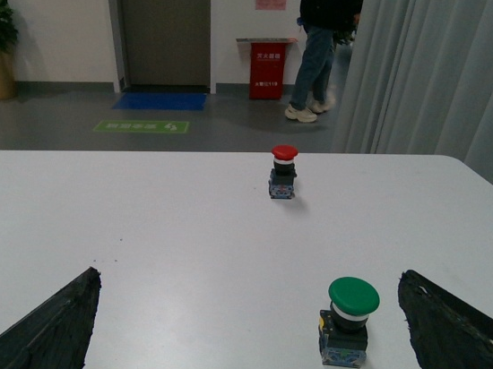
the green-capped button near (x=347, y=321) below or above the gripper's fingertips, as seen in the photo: below
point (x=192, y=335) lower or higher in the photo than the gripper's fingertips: lower
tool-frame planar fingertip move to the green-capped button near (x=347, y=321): 9.4 cm to the right; 14.8 cm down
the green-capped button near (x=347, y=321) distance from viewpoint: 27.4 cm
